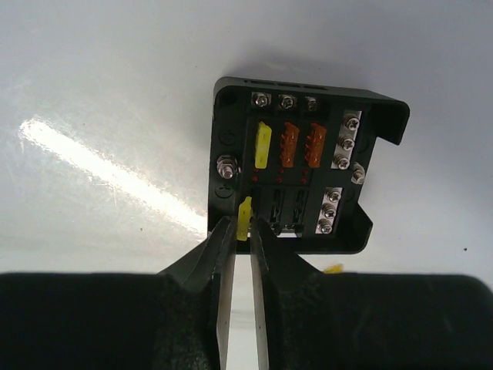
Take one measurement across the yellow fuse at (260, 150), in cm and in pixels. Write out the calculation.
True size ~ 2.1 cm
Edge pixels: (258, 168), (265, 124)
Apparent size = sqrt((265 - 258)**2 + (168 - 124)**2) = 45 px
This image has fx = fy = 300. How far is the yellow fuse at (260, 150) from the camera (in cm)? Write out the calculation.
Depth = focal length * true size / apparent size = 300 * 2.1 / 45 = 14.0 cm
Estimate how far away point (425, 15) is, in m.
0.151
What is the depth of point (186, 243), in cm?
19.6
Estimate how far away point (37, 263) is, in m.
0.189
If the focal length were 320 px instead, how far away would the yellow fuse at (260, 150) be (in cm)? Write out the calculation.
Depth = focal length * true size / apparent size = 320 * 2.1 / 45 = 14.9 cm
